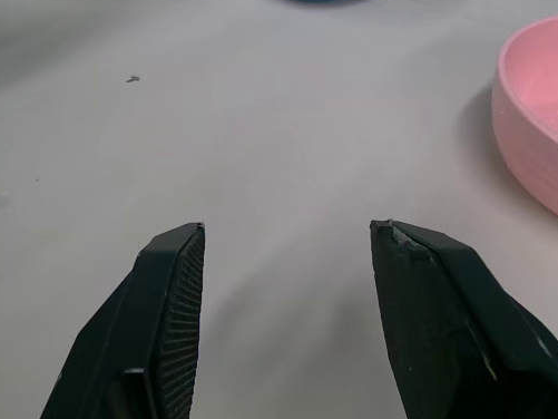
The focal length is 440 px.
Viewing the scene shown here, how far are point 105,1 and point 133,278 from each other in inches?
14.26

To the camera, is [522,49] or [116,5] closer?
[522,49]

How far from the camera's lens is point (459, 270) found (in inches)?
2.82

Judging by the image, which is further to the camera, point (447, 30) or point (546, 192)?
point (447, 30)

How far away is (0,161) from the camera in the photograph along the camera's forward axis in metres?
0.24

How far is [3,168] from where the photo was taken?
0.23 meters

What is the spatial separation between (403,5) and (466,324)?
336mm

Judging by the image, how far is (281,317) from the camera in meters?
0.17

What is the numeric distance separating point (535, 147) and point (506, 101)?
0.071ft

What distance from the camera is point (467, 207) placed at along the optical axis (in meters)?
0.22

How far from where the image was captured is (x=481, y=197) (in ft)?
0.73

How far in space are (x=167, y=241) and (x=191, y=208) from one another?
0.14 meters

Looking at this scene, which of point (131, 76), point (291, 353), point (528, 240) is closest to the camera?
point (291, 353)

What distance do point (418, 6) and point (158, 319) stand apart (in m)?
0.35

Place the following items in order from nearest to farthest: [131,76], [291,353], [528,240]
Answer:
[291,353], [528,240], [131,76]

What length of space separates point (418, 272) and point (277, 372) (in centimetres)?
7.9

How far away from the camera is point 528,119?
17.2 centimetres

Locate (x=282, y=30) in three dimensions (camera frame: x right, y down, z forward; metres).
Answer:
(0.002, -0.133, 0.319)

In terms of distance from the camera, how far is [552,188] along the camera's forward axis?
184mm

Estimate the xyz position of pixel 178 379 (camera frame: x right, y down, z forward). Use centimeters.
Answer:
(-1.6, 2.7, 7.0)

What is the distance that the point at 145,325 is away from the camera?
62 millimetres

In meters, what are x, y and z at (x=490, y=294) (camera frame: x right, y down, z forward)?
(0.031, 0.013, 0.068)
